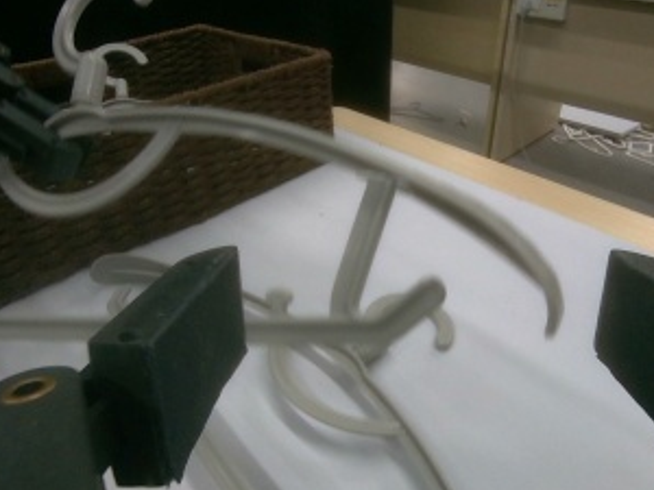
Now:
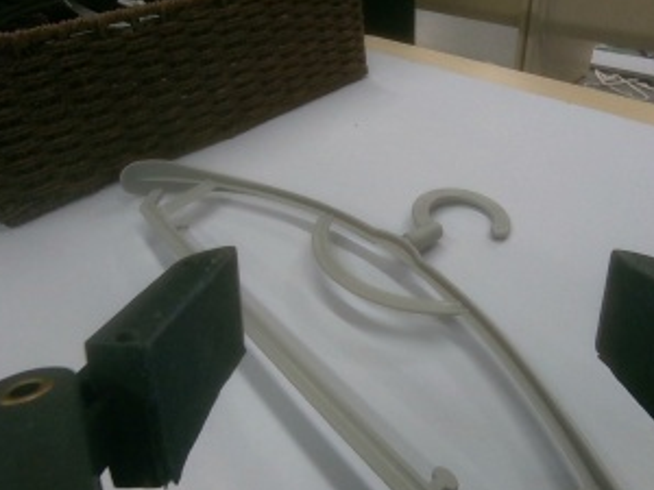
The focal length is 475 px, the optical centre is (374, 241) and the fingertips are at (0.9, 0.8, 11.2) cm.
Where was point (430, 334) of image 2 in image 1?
[373, 453]
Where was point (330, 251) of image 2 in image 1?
[285, 364]
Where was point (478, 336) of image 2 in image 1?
[413, 457]
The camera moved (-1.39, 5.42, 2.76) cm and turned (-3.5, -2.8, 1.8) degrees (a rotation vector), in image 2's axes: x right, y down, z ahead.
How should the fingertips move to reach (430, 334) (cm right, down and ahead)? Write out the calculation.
In image 1: (373, 453)
Lens distortion: small
Without the rotation = (373, 453) rotated by (3.5, 2.8, -1.8) degrees = (402, 419)
Parallax in y = 419 - 334 = 85 px
Pixels from centre = 419 - 241 = 178 px
Depth = (focal length * move down - pixels from centre * move ahead) / parallax = (475 * 5.42 - 178 * 2.76) / 85 = (2574.5 - 491.28) / 85 = 2083.22 / 85 = 24.5 cm
Right of the camera = (x - centre x) * depth / focal length = (430 - 374) * 24.5 / 475 = 2.9 cm
Down from the camera = (y - centre y) * depth / focal length = (334 - 241) * 24.5 / 475 = 4.8 cm
Offset = (right, down, depth) - fingertips = (2.9, 4.8, 24.5) - (0.9, 0.8, 11.2) = (2.0, 4.0, 13.3) cm
Is that point where the fingertips would close? no
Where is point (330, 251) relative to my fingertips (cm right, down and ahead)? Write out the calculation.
In image 1: (285, 364)
Lens distortion: small
Without the rotation = (285, 364) rotated by (3.5, 2.8, -1.8) degrees = (313, 335)
Parallax in y = 335 - 251 = 84 px
Pixels from centre = 335 - 241 = 94 px
Depth = (focal length * move down - pixels from centre * move ahead) / parallax = (475 * 5.42 - 94 * 2.76) / 84 = (2574.5 - 259.44) / 84 = 2315.06 / 84 = 27.6 cm
Right of the camera = (x - centre x) * depth / focal length = (330 - 374) * 27.6 / 475 = -2.6 cm
Down from the camera = (y - centre y) * depth / focal length = (251 - 241) * 27.6 / 475 = 0.6 cm
Offset = (right, down, depth) - fingertips = (-2.6, 0.6, 27.6) - (0.9, 0.8, 11.2) = (-3.5, -0.2, 16.4) cm
Is that point where the fingertips would close? no
